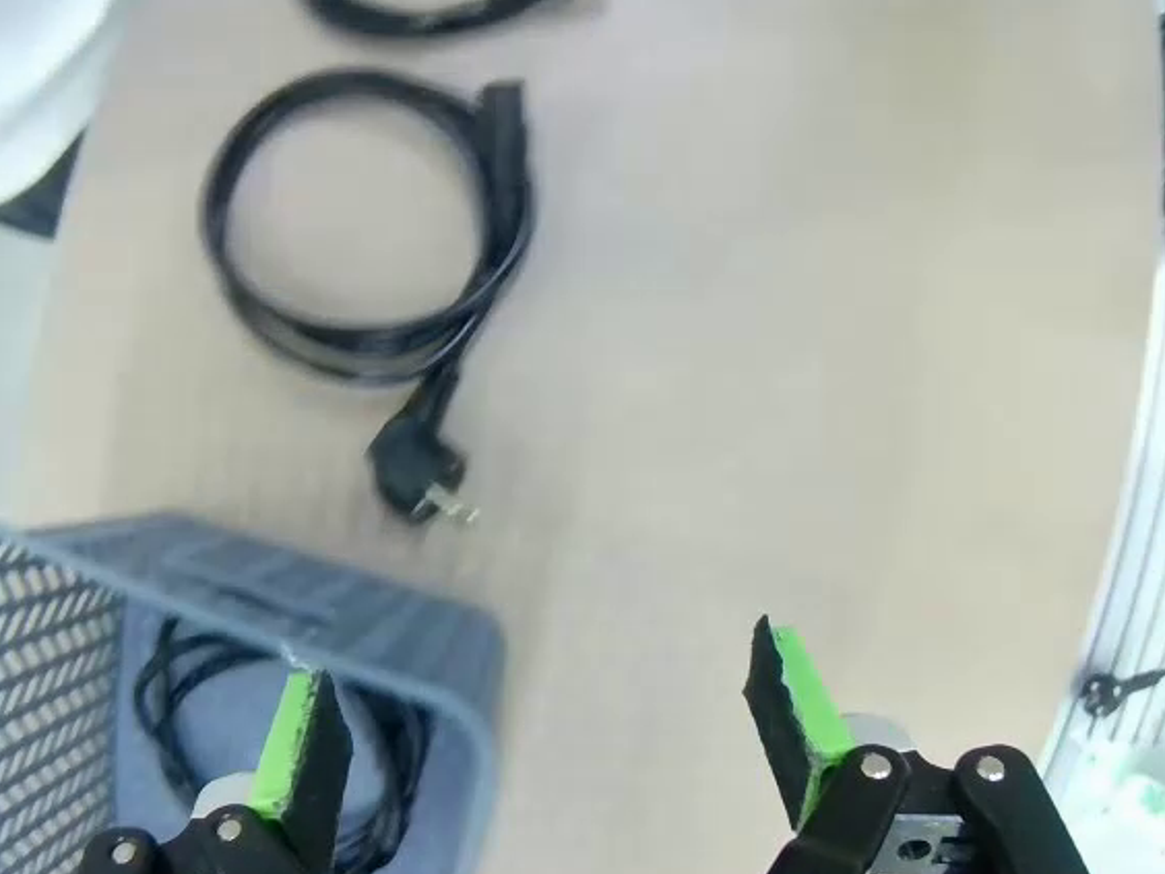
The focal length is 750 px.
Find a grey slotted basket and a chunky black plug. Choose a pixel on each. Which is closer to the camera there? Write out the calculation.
Grey slotted basket: at (46, 600), depth ~ 27.8 cm
Chunky black plug: at (418, 470), depth ~ 30.8 cm
Depths: 27.8 < 30.8
Closer: grey slotted basket
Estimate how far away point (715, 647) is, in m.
0.340
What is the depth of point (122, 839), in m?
0.085
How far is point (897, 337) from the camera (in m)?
0.322
